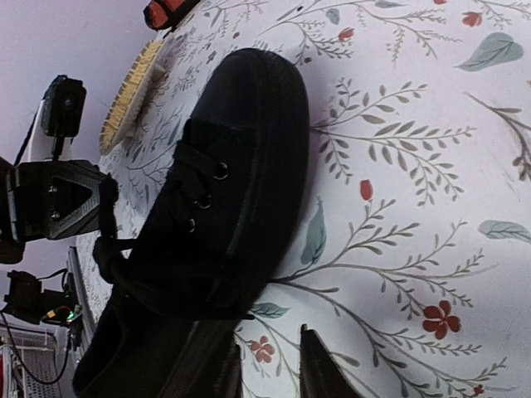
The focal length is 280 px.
alignment offset from the tool axis to the floral cloth at 404,267 (inches; use signs: + is left and down): -2.0, -0.8
fingertip approach distance the floral cloth at 404,267 (inches): 0.6
end effector centering move for the shoe at 211,244 (inches; use signs: + is left and down): 1.1, -0.5
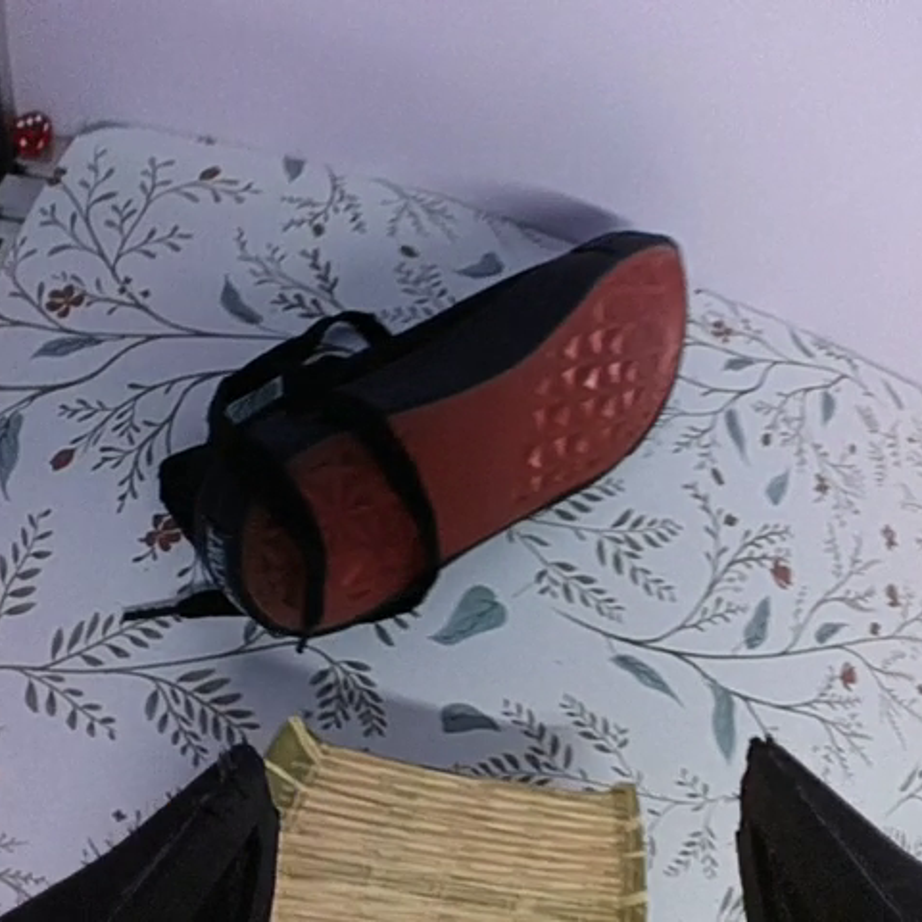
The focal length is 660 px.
alignment offset from the tool axis to the shoe at 344,475 (inches; use signs: + is left and down): 1.7, -0.2
fingertip approach distance the floral cloth at 830,565 (inches): 8.5
